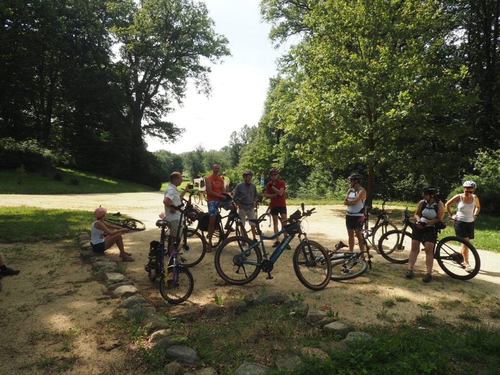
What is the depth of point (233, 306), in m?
4.23
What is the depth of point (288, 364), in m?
2.96
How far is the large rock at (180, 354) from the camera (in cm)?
307.8
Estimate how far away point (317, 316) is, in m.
3.93
